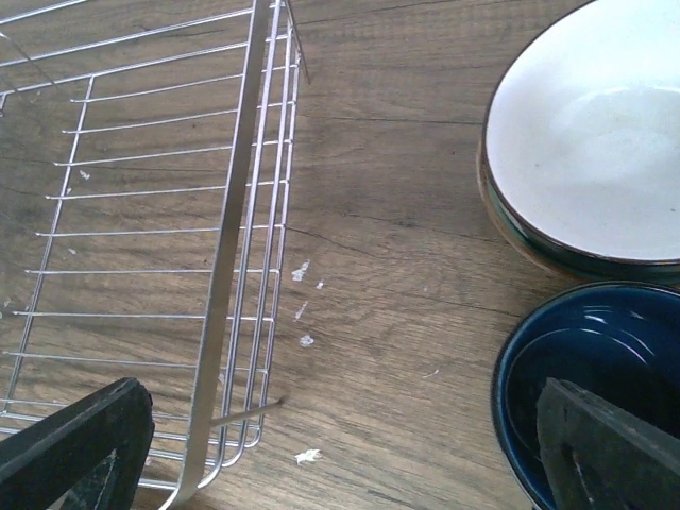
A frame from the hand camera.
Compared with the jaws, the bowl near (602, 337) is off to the right.
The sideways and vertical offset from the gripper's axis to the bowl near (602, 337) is 129mm to the right and 52mm down.
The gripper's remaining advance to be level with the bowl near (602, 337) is 98mm.
